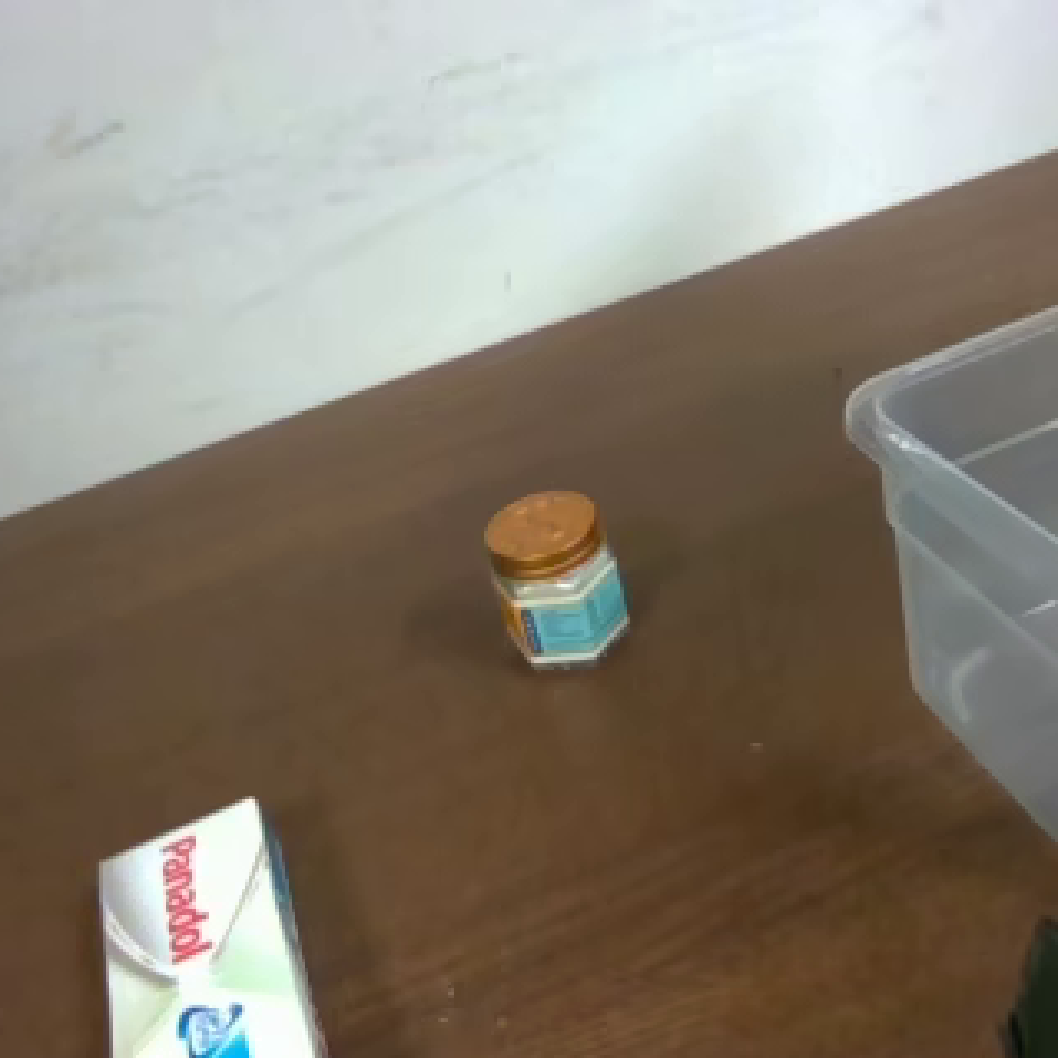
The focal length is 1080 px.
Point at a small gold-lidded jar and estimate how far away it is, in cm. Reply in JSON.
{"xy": [555, 568], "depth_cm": 36.0}
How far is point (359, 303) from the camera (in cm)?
59.9
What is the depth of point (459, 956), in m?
0.296
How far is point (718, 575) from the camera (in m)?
0.402
